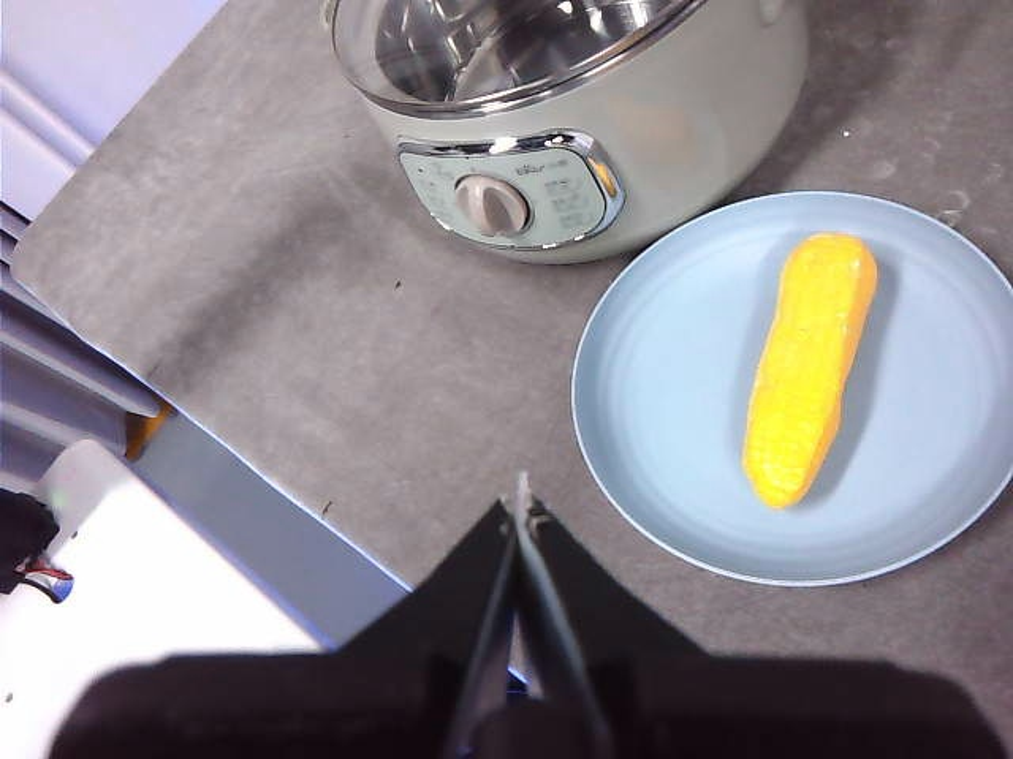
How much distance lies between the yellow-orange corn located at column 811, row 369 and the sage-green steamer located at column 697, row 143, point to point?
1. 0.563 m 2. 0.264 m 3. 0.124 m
3. 0.124 m
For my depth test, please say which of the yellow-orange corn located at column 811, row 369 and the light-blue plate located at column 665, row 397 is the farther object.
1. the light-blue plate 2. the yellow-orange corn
1. the light-blue plate
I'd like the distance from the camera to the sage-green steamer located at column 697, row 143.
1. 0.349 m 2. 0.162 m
1. 0.349 m
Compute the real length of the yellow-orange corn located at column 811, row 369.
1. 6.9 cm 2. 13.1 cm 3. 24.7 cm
2. 13.1 cm
